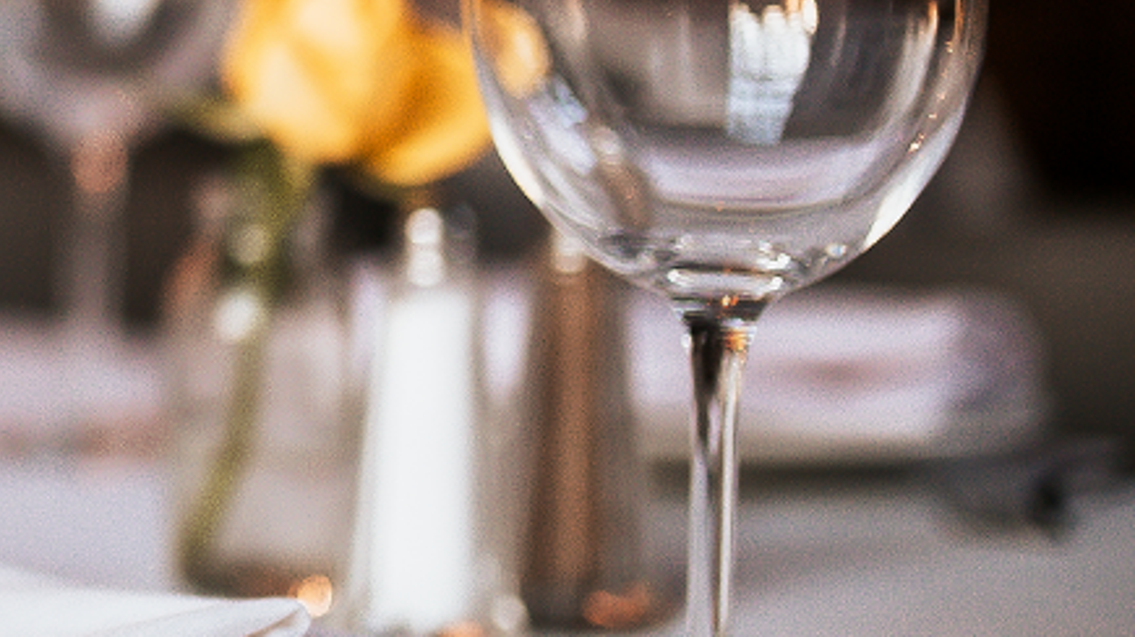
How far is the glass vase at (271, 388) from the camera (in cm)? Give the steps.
Edge pixels: (259, 179), (259, 595)
Real size ≈ 10.7 cm
Size in pixels = 595 - 179 = 416 px
Focal length ≈ 3910 px
Distance = focal length × real size / size in pixels = 3910 × 10.7 / 416 = 100.6 cm
